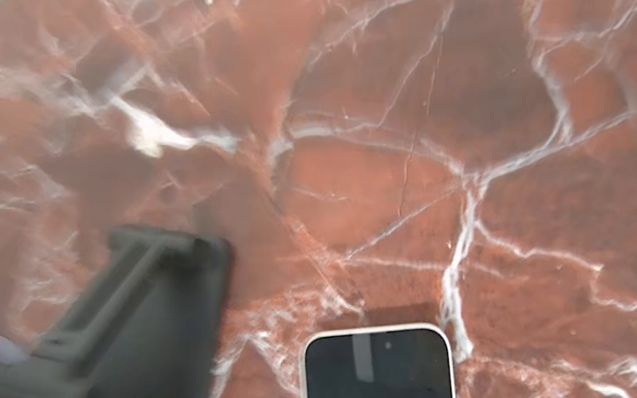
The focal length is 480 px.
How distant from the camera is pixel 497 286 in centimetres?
22.6

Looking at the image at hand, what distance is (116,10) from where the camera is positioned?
1.039ft

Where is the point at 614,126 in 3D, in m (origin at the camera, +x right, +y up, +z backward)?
(0.137, 0.029, -0.234)

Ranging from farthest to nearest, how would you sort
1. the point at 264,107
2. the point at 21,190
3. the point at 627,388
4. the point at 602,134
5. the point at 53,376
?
the point at 21,190 > the point at 264,107 > the point at 602,134 > the point at 627,388 > the point at 53,376

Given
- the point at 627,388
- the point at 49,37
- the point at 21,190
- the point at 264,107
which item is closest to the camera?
the point at 627,388

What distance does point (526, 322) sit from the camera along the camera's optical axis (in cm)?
21.9

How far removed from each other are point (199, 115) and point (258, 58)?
4.4 cm

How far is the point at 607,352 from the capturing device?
20.8cm

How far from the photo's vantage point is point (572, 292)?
218 millimetres

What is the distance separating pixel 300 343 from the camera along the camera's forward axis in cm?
24.0

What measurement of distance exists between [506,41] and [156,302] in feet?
0.714

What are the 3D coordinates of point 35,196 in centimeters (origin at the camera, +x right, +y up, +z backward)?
(-17.0, -0.1, -29.9)

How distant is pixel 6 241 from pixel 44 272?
3.4 cm

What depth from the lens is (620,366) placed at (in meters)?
0.205

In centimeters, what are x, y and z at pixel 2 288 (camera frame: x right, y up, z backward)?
(-18.9, -5.2, -28.9)

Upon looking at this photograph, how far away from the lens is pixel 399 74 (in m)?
0.265

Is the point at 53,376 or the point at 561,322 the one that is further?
the point at 561,322

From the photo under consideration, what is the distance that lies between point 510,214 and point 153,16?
0.749 ft

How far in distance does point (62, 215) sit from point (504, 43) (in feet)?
0.846

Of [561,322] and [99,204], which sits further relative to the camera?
[99,204]

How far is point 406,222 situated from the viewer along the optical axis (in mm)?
244

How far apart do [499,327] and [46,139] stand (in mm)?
278
